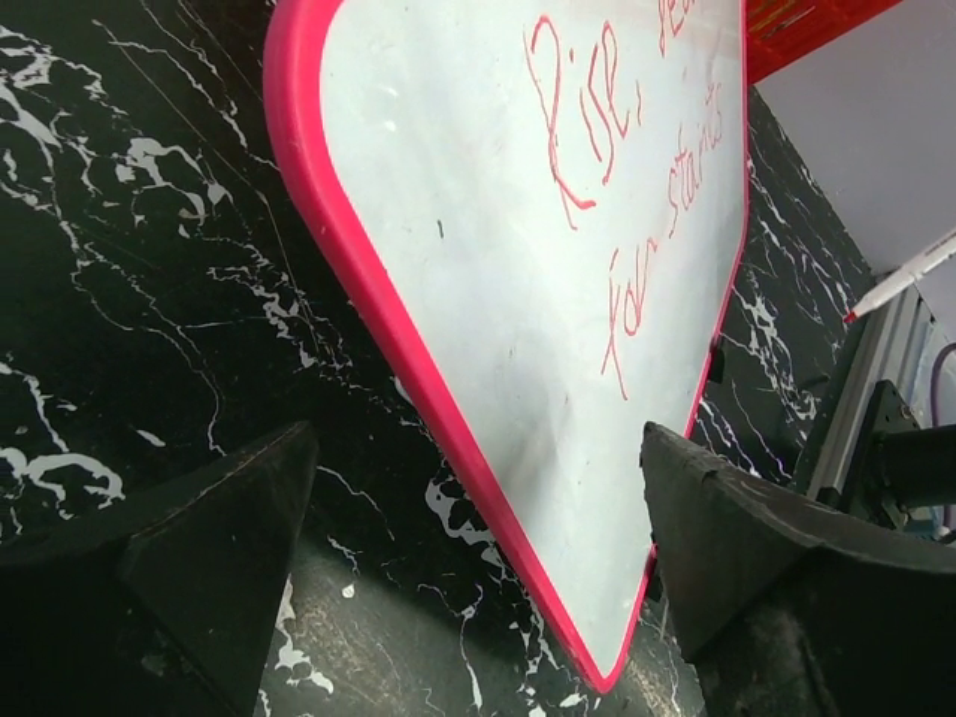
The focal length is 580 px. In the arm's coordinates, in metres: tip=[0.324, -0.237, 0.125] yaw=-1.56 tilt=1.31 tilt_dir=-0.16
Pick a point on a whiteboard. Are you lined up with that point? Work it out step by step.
Whiteboard: pixel (516, 172)
Where the gripper would land if it went straight down: (472, 439)
Offset right in the image ≈ -0.015 m, ignoring height (the point only appears right of the landing spot because of the viewpoint)
Offset up in the image ≈ 0.049 m
Image right, in the arm's axes = (cos(yaw), sin(yaw)) = (cos(-1.56), sin(-1.56)) = (0.011, -1.000)
Image up, in the arm's axes = (-sin(yaw), cos(yaw)) = (1.000, 0.011)
Move = offset right × image right + offset up × image up = -0.015 × (0.011, -1.000) + 0.049 × (1.000, 0.011) = (0.049, 0.016) m
Target = tip + move = (0.324, -0.237) + (0.049, 0.016) = (0.373, -0.221) m
Distance to move = √(0.049² + 0.016²) = 0.052 m
Lined up (within 0.02 m)? 0.052 ≥ 0.02, so no
